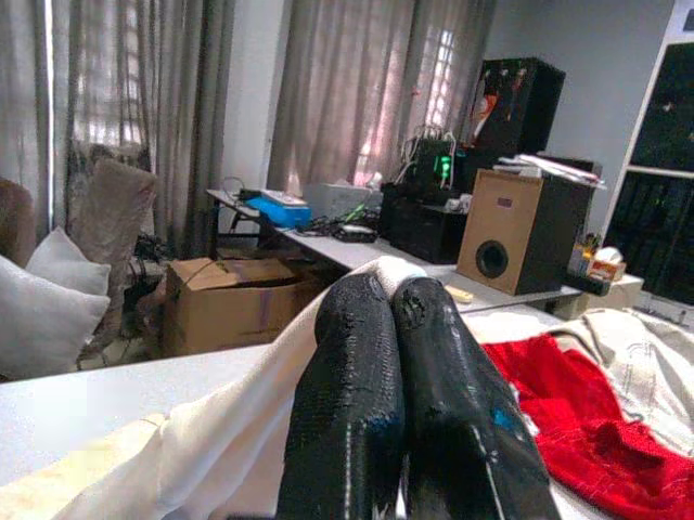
Which has the lower depth value, the surface at (36, 330) or the surface at (123, 433)?
=> the surface at (123, 433)
Q: distance between the surface at (535, 191) and the surface at (527, 380)? A rough figure will do. Spell it out.
=> sixty-five centimetres
Depth reading at the surface at (557, 485)? A rough figure will do. Spell it out.
=> fifty-one centimetres
whats closer to the camera the surface at (527, 380) or the surface at (80, 320)
=> the surface at (527, 380)
What's the z-distance of the surface at (535, 191) from the camera? A rough figure will do. Spell it out.
=> one hundred seventeen centimetres
If I'm looking through this camera, how far away is the surface at (503, 384)? A rough figure will do. Spell it out.
=> seven centimetres
Could you tell me how far apart the surface at (503, 384) and the surface at (123, 433) really are? A rough figure will do. Spell it out.
=> forty-nine centimetres
